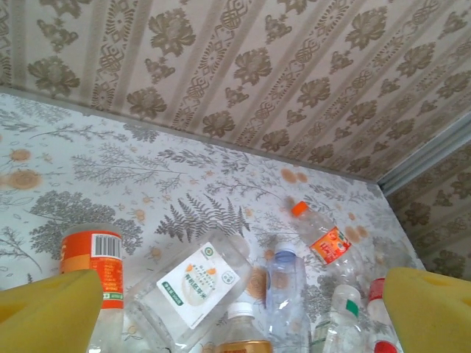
[request] Lateral shift needed to align the end effector with the white label at <195, 286>? (in cm) Number only. Use signs: + is right.
[reply] -5.0
[request] Determine the vertical component, in the gripper camera image, of the white label at <195, 286>'s offset from the gripper's pointing line. (in cm) Number only. Use signs: + is down.
[reply] 17.5
[request] Approach-axis distance from fingertips to the white label at <195, 286>, please. (in cm) Number only.
[reply] 16.2
